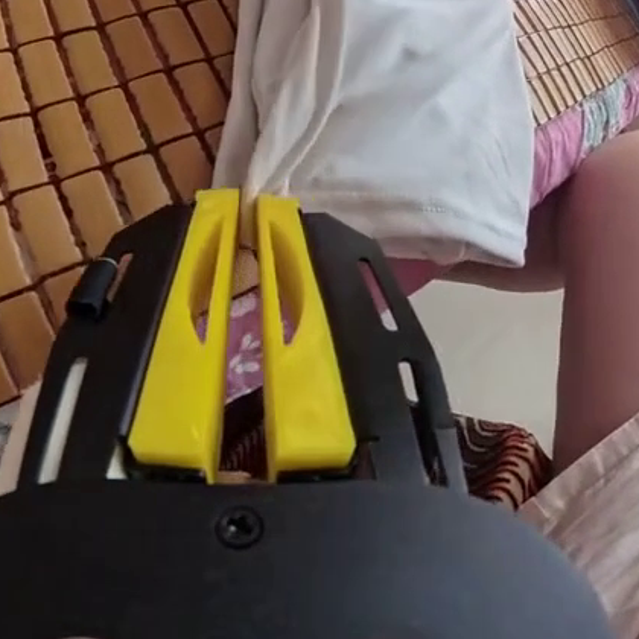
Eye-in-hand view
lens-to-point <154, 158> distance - 19.5 cm
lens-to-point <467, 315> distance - 117.4 cm
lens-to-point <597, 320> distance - 36.8 cm
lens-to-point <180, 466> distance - 6.7 cm
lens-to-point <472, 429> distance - 36.9 cm
